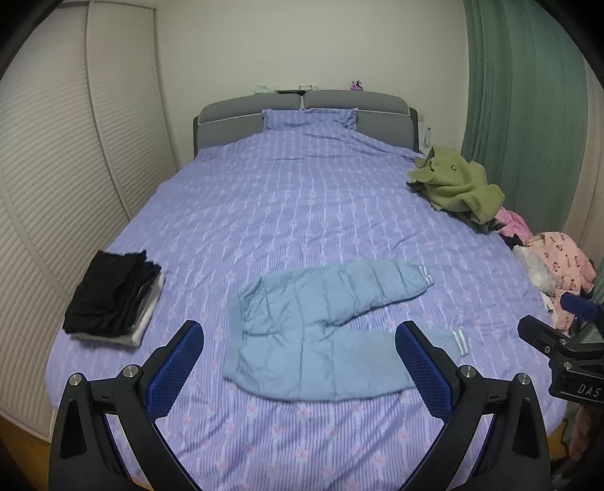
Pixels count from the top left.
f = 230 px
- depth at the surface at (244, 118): 1.585 metres
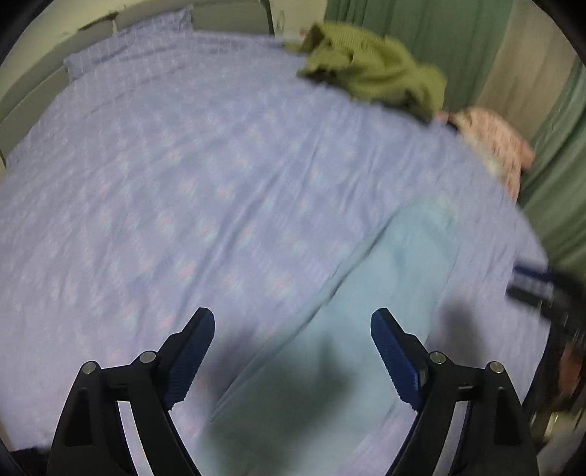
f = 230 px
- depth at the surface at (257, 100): 0.485 metres
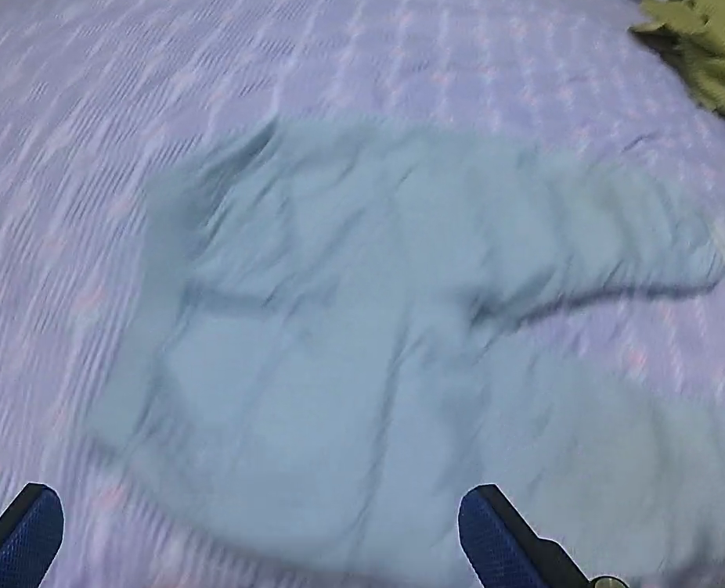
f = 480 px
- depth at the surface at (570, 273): 0.322 metres
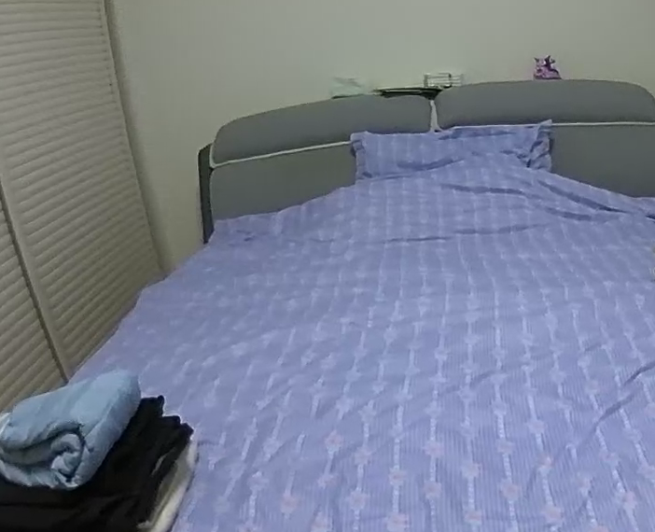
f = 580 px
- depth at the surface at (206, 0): 2.373 metres
